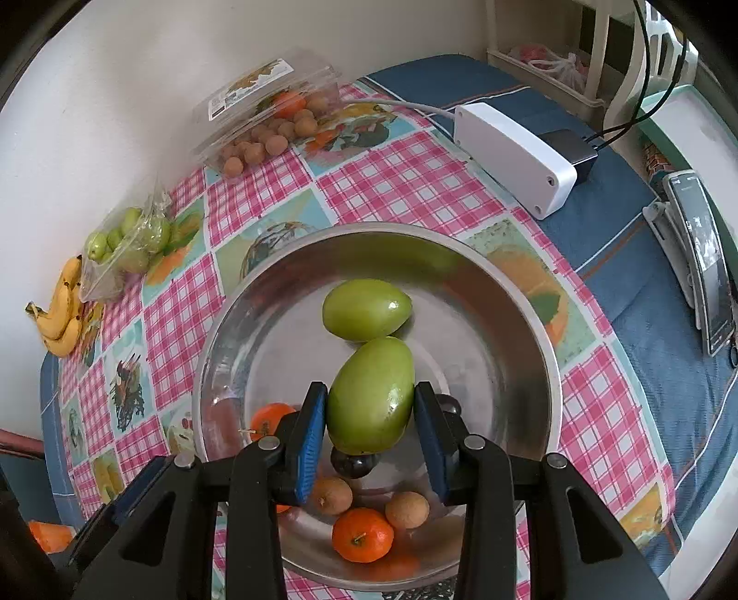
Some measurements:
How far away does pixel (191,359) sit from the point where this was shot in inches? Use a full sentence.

The distance from the camera to pixel (191,359) comes out to 8.8 inches.

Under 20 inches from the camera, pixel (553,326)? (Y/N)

Y

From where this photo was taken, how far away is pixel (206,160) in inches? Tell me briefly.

Pixel (206,160) is at a depth of 9.1 inches.

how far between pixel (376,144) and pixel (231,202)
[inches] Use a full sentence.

A straight line from pixel (376,144) to pixel (231,202) would be 6.6 inches long.

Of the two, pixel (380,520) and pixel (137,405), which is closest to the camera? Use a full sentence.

Comparing pixel (380,520) and pixel (137,405), the smaller distance from the camera belongs to pixel (380,520).

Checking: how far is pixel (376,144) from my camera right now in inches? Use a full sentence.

From the viewpoint of this photo, pixel (376,144) is 9.6 inches away.

